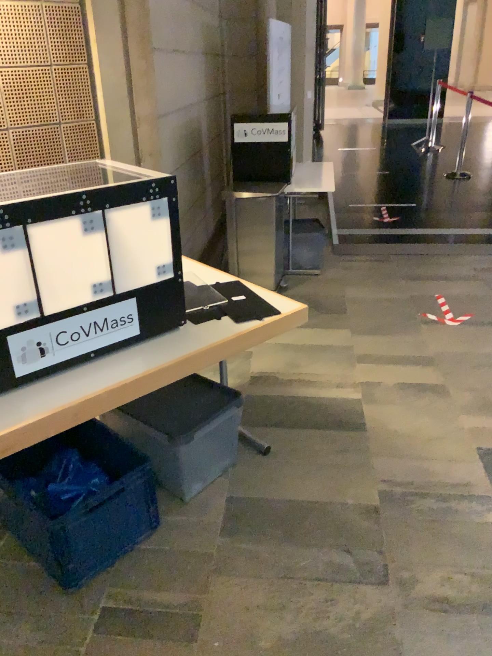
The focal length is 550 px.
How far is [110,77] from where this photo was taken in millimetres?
2699

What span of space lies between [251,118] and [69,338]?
308 centimetres

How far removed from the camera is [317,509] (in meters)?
2.09

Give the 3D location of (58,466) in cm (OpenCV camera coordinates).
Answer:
(-72, 56, 211)

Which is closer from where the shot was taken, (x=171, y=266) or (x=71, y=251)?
(x=71, y=251)

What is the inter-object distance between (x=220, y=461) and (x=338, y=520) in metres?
0.54

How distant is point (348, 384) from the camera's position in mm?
2902

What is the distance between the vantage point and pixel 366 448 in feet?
7.94

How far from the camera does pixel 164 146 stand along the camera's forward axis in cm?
412

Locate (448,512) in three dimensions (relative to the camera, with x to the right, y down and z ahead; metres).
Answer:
(0.77, 0.72, 2.06)

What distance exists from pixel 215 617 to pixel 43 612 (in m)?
0.55

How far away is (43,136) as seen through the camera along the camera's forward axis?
8.32ft

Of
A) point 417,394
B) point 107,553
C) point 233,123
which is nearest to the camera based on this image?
point 107,553

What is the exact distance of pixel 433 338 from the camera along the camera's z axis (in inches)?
131

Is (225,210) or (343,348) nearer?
(343,348)

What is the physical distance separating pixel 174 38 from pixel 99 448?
10.7ft

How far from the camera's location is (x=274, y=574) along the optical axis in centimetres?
184

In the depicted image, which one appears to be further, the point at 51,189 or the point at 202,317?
the point at 202,317

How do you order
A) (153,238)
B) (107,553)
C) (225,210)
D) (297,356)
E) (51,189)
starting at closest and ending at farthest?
(51,189), (153,238), (107,553), (297,356), (225,210)

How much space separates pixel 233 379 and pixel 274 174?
6.66 ft

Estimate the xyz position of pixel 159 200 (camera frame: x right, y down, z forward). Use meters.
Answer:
(-0.26, -0.37, 1.66)

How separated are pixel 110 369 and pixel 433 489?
137 cm

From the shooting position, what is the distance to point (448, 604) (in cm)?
172
